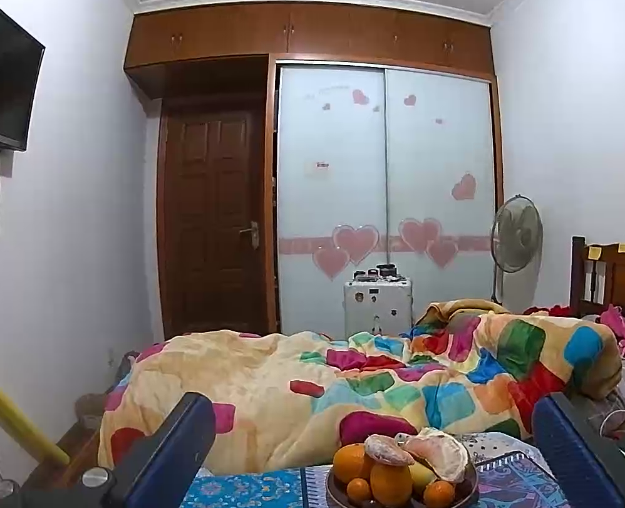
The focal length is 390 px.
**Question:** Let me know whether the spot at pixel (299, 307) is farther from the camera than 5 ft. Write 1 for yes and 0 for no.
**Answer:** 1

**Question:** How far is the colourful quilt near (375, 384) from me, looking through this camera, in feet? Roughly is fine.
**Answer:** 3 ft

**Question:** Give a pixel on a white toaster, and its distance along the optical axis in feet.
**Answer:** no white toaster in view

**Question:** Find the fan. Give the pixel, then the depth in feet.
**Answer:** (516, 233), 6 ft

